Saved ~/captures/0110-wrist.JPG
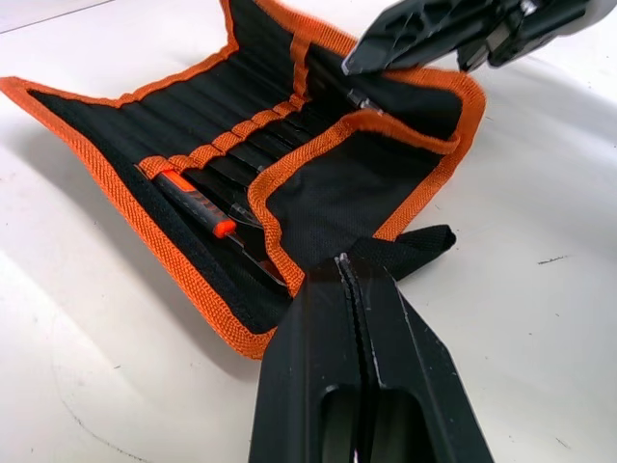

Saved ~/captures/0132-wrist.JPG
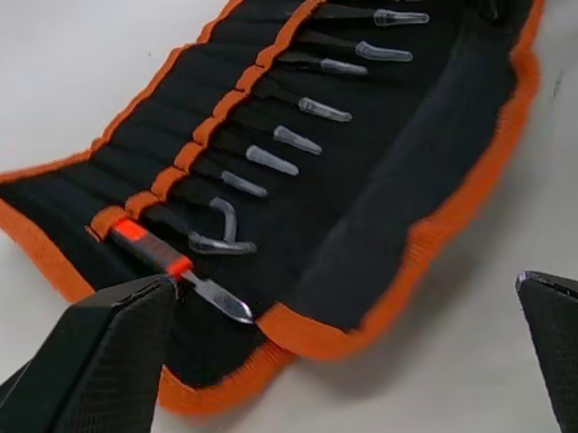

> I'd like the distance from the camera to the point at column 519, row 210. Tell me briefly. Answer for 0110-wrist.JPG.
187 millimetres from the camera.
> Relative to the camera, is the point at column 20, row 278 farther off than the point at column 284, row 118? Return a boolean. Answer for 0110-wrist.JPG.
false
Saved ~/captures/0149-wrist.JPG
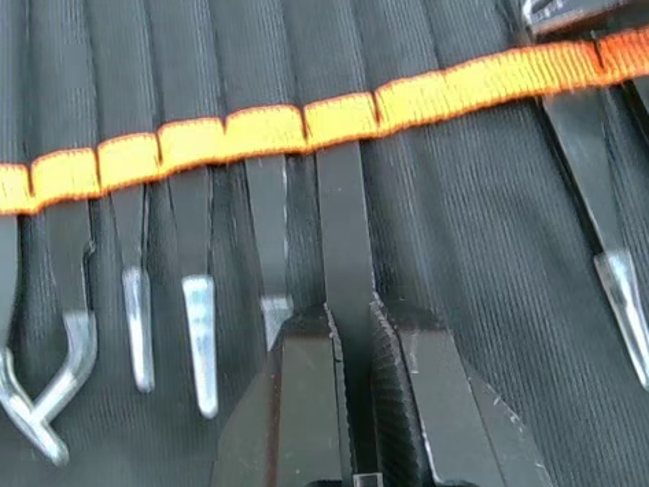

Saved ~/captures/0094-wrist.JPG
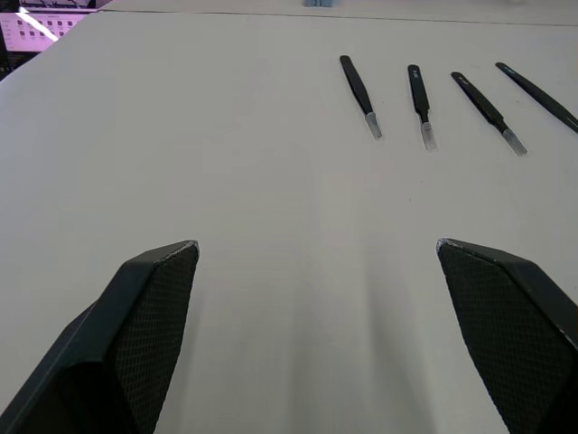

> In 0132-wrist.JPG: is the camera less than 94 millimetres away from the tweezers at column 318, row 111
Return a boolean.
false
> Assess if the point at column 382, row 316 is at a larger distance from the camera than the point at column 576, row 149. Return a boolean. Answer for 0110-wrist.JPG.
false
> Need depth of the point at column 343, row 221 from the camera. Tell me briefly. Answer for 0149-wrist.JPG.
Estimated at 106 millimetres.
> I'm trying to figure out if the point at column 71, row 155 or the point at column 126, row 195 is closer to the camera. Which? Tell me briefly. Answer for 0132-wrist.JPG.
That's the point at column 126, row 195.
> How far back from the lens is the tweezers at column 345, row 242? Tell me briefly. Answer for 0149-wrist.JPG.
Close to 105 millimetres.
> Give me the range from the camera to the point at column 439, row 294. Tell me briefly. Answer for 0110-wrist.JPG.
That's 149 millimetres.
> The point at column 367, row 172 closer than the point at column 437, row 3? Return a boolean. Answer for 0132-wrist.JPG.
true
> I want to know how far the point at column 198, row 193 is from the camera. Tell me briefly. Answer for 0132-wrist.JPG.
It's 206 millimetres away.
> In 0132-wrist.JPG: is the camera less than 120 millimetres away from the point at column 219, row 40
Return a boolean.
false
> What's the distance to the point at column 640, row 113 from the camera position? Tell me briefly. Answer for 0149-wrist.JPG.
Looks like 109 millimetres.
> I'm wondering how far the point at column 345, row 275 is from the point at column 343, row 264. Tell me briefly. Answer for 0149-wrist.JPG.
I get 2 millimetres.
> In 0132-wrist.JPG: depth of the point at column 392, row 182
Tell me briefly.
It's about 171 millimetres away.
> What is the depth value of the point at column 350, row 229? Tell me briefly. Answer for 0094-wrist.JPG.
Close to 169 millimetres.
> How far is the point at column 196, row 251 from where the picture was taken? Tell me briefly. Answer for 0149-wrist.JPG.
Depth: 107 millimetres.
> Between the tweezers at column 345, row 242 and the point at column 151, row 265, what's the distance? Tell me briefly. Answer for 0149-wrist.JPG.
approx 39 millimetres
